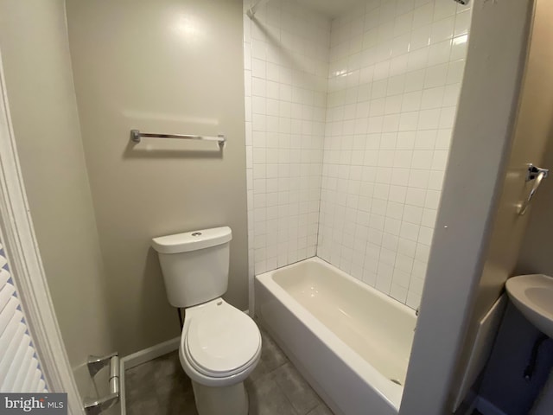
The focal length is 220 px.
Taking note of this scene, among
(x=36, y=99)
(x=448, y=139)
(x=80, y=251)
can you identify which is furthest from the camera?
(x=448, y=139)

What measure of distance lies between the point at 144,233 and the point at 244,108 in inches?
40.0

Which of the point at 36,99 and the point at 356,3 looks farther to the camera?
the point at 356,3

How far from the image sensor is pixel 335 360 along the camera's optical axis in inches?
44.8

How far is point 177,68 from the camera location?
1.26 m

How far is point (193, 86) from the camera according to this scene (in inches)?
51.8

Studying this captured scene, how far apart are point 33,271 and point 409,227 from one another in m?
1.64

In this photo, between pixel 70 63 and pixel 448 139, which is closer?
pixel 70 63

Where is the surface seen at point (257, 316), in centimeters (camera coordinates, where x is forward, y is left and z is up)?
(188, 16, -91)

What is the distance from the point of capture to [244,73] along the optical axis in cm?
146

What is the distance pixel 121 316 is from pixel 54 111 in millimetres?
1204

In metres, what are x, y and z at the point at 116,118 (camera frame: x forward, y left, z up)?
(1.16, 0.83, 0.46)

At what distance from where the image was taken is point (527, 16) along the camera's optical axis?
0.51 meters

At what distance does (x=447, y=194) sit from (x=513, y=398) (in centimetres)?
133

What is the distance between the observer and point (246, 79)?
4.81 feet

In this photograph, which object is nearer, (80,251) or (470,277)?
(470,277)

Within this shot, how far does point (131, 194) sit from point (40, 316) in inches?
39.3

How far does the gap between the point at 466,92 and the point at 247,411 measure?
5.50 ft

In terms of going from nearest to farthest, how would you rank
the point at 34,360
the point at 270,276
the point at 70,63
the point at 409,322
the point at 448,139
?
the point at 34,360 → the point at 70,63 → the point at 448,139 → the point at 409,322 → the point at 270,276

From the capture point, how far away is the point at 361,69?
1564 millimetres

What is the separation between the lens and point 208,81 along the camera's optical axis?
4.43ft

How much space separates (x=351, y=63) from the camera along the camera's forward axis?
1.62m

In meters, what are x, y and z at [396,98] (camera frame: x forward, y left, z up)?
(1.41, -0.75, 0.68)
